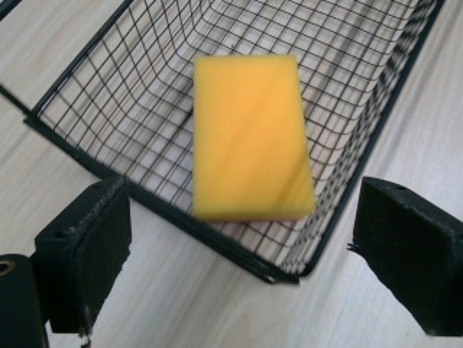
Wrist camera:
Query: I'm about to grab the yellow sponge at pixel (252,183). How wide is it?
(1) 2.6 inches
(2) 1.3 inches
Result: 1
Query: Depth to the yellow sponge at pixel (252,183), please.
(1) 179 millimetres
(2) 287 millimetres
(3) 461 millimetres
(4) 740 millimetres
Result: 1
